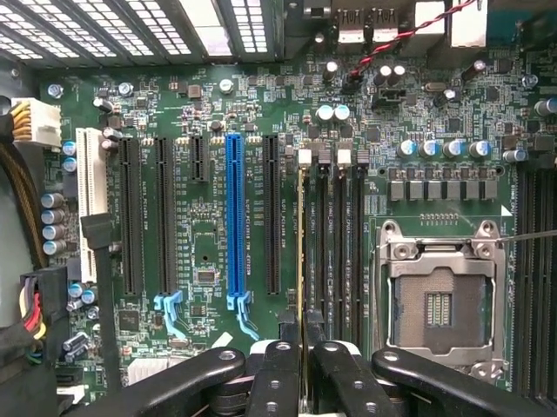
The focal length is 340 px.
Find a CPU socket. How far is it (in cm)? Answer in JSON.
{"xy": [439, 284], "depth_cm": 19.3}
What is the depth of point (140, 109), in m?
0.20
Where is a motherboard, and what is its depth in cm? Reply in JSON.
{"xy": [267, 190], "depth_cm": 19.1}
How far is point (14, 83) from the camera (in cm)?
18.9
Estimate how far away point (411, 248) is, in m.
0.19
